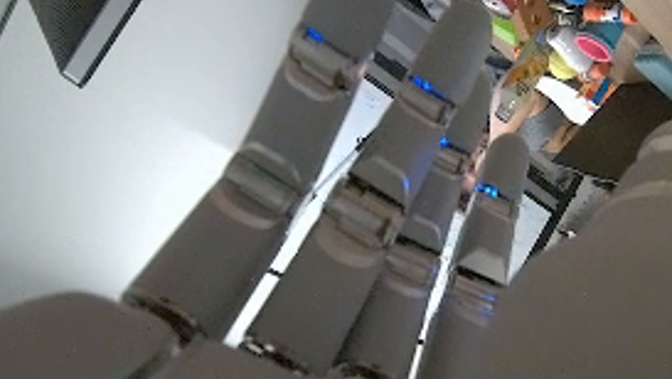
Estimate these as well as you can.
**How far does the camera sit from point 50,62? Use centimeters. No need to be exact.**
217

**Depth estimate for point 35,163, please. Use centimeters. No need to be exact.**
221

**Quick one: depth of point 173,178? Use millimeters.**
2297

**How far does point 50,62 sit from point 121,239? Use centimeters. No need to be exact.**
60

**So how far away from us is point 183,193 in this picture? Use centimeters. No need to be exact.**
231

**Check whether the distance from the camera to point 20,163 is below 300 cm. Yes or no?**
Yes

